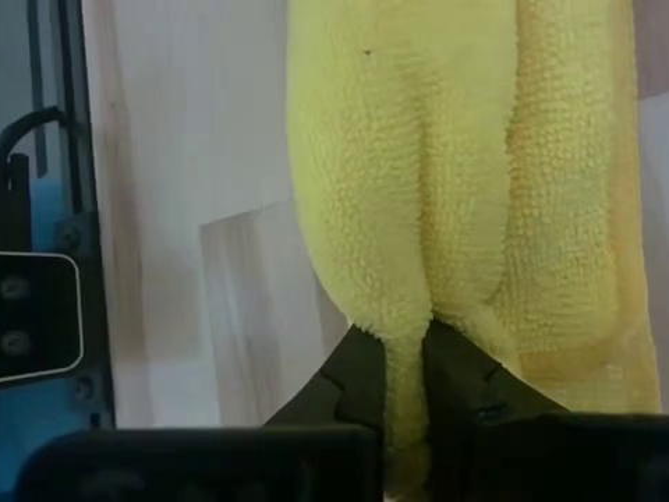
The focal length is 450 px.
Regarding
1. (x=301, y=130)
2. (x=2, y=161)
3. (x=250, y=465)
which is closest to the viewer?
(x=250, y=465)

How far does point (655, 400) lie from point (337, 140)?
0.088 meters

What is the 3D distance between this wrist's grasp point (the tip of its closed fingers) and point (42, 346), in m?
0.121

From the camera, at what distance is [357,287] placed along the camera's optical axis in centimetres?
8.9

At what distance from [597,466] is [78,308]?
17.2 cm

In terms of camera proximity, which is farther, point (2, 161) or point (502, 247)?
point (2, 161)

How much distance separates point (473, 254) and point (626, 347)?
0.040 metres

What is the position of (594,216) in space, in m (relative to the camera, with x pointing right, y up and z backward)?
(0.052, 0.007, -0.089)

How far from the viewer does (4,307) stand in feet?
0.481

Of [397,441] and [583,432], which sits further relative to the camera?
[397,441]

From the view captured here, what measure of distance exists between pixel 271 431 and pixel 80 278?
0.527 ft

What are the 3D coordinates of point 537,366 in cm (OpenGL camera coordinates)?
(4.3, -2.4, -9.4)

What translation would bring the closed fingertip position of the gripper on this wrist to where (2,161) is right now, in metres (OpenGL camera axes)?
(-0.137, 0.053, -0.061)

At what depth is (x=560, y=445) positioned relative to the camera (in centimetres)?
4.3

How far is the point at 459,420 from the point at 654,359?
2.22 inches

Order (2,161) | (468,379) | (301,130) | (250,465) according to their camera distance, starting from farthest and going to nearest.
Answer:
(2,161), (301,130), (468,379), (250,465)

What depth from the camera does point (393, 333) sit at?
8.8 centimetres

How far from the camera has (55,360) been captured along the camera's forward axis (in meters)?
0.156

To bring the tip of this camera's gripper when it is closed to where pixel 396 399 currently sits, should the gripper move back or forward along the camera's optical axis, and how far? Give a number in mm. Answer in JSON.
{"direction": "back", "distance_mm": 22}

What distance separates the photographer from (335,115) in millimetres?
87

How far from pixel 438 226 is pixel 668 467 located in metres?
0.058

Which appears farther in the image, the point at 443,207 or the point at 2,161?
the point at 2,161

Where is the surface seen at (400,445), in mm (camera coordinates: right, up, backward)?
(13, -37, -86)

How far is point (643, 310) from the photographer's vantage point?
93 millimetres

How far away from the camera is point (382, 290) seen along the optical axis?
3.47 inches

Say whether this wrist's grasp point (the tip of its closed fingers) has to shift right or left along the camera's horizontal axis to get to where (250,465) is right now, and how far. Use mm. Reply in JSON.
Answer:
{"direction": "left", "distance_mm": 19}

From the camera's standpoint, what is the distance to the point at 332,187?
0.288 ft
